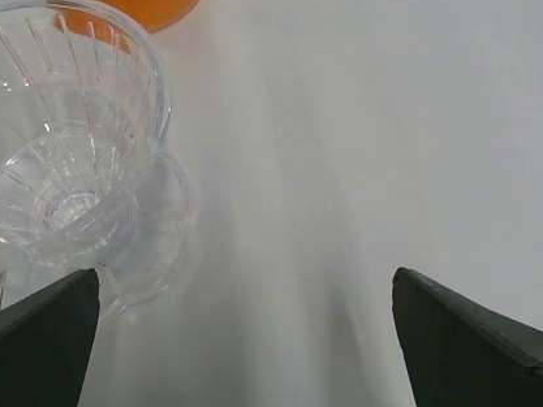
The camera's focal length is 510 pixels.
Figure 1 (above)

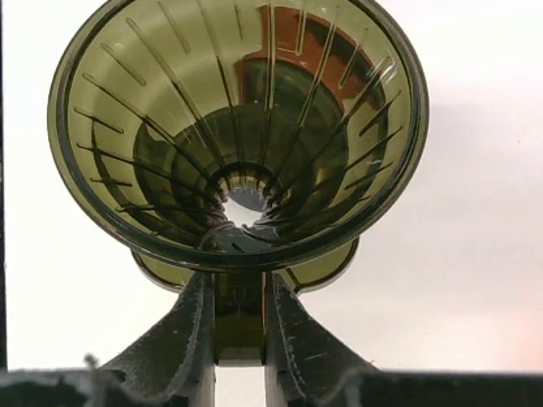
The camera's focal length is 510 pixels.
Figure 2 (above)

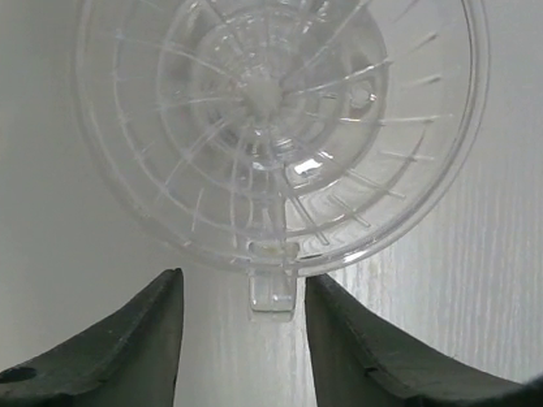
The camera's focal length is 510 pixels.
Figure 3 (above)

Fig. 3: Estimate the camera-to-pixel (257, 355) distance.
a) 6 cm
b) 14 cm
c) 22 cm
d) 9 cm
c
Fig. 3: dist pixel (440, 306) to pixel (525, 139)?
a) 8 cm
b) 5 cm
a
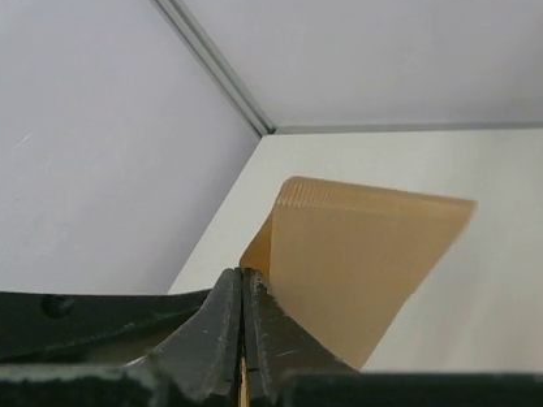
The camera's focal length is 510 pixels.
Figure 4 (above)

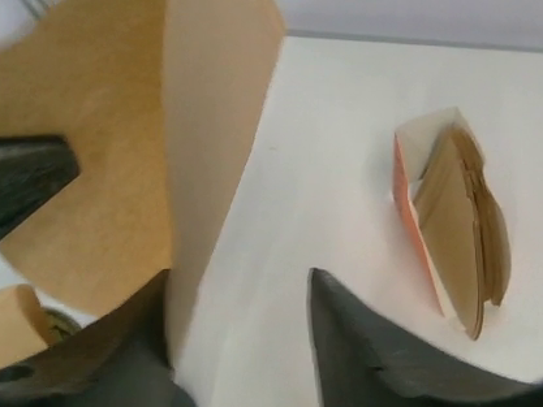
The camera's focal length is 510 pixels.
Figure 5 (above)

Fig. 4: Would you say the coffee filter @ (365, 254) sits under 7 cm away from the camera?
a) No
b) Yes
a
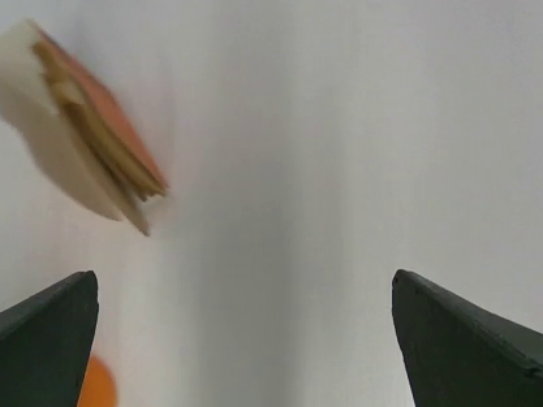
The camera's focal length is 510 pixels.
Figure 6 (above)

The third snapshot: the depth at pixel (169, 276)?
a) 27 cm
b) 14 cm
b
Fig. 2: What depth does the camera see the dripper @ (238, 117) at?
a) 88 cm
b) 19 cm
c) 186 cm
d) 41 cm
b
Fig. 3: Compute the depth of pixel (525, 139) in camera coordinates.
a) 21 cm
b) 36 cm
a
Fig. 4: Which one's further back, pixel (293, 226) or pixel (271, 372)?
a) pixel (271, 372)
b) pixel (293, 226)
b
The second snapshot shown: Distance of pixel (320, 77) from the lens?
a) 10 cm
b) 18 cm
b
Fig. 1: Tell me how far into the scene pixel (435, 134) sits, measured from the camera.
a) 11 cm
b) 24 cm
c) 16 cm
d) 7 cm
b
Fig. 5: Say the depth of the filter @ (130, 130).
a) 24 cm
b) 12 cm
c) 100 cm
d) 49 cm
b
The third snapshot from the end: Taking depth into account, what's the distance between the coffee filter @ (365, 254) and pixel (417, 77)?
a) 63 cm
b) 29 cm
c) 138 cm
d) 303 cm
a
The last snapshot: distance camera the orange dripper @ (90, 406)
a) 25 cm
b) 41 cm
b
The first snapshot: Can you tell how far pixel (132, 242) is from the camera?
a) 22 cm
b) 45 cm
a
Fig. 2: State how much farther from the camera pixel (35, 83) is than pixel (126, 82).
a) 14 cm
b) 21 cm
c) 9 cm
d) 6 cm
b
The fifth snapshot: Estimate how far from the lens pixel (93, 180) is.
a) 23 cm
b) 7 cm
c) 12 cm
c
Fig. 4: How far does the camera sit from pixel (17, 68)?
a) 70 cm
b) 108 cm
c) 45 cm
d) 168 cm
a
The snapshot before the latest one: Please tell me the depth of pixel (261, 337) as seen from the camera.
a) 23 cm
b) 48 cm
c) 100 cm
b
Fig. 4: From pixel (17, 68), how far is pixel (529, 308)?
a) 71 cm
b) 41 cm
a
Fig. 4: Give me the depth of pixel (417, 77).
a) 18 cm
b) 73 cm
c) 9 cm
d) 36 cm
b
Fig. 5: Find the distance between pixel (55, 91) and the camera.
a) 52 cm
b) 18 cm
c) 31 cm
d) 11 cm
d
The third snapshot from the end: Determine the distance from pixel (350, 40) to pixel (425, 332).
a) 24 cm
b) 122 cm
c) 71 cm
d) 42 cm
d
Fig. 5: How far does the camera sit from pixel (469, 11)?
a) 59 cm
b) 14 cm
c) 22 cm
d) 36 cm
a
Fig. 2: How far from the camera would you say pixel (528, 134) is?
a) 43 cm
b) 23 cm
a
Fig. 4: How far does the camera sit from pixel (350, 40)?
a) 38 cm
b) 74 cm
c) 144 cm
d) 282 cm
b
